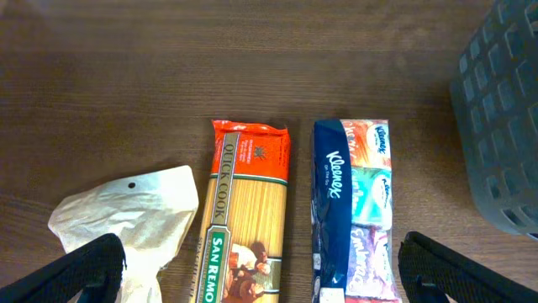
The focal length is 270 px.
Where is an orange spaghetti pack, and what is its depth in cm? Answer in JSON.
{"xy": [236, 277], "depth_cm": 25.0}
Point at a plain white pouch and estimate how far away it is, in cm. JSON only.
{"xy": [140, 207], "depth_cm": 28.9}
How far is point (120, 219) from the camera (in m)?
0.275
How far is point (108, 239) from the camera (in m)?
0.086
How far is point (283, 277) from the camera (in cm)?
27.8
